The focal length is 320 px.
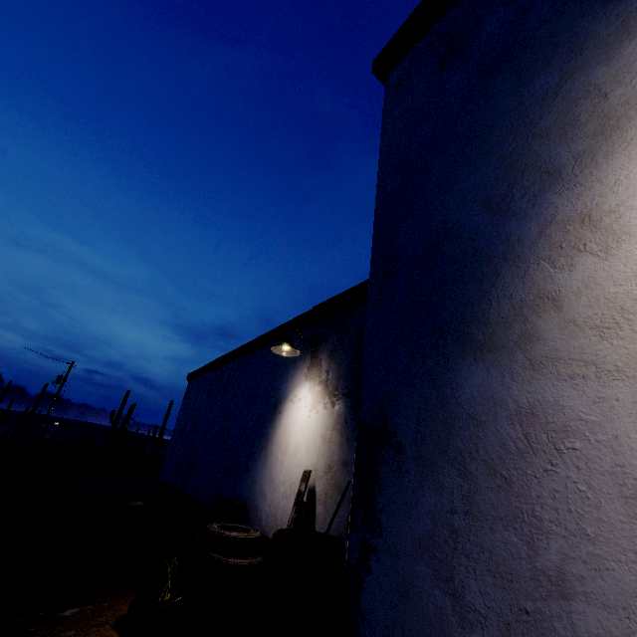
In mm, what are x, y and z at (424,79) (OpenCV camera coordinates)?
(713, -1610, 2143)

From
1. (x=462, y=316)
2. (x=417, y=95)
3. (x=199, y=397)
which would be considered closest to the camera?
(x=462, y=316)

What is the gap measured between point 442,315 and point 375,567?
98 centimetres

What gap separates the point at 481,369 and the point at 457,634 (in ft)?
2.47

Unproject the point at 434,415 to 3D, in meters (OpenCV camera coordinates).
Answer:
(0.43, 0.36, 1.18)

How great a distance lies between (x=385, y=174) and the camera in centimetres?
211

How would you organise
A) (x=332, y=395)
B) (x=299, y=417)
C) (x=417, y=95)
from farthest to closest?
1. (x=299, y=417)
2. (x=332, y=395)
3. (x=417, y=95)

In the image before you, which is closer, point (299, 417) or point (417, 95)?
point (417, 95)

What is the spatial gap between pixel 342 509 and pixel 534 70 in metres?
3.86

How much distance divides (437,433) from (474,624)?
50cm

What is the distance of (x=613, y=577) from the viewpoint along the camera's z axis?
2.26 ft

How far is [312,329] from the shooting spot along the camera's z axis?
548 centimetres

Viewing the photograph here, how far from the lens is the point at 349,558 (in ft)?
4.12

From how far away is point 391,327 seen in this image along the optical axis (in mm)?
1535

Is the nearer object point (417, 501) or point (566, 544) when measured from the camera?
point (566, 544)

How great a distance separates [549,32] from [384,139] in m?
1.05

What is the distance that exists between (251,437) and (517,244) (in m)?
5.69

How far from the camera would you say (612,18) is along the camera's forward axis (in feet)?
3.84

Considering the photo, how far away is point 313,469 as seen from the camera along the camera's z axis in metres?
4.14

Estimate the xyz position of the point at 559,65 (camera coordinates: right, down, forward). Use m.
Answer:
(0.97, -1.02, 1.29)

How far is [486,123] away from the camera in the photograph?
1510 millimetres

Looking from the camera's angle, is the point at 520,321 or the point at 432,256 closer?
the point at 520,321

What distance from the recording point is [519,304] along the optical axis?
1072mm
